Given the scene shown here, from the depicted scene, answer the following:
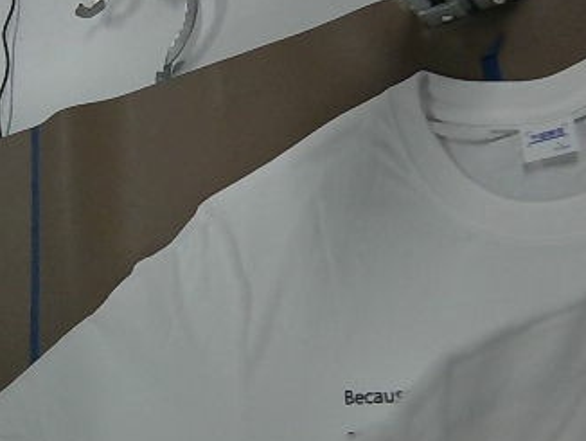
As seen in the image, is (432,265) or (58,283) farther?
(58,283)

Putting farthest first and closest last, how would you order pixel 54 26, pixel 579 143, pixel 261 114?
pixel 54 26 → pixel 261 114 → pixel 579 143

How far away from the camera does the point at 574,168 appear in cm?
48.3

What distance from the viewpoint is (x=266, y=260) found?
0.572 m

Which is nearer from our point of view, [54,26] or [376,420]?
[376,420]

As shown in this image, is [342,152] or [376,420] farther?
[342,152]

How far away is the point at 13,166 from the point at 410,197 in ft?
1.234

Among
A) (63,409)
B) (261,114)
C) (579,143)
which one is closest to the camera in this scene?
(579,143)

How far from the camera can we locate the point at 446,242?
51.1 cm

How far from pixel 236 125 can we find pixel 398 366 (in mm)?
210

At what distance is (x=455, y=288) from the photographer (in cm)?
50.4

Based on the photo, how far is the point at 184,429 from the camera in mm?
580

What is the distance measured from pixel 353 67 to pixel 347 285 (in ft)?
0.483

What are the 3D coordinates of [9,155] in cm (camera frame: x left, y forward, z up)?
(25.3, 72.5, 5.8)

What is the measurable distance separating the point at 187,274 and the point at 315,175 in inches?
4.77

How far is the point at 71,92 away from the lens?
856mm

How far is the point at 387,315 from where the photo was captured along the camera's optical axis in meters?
0.522

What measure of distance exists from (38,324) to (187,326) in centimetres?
15.3

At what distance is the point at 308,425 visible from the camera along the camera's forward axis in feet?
1.753

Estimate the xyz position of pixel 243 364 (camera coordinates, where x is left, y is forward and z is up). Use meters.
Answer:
(0.034, 0.566, -0.097)

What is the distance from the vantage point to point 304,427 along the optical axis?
0.535m

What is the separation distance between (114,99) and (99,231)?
0.109 metres

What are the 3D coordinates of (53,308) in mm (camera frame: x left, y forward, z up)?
(194, 665, -71)
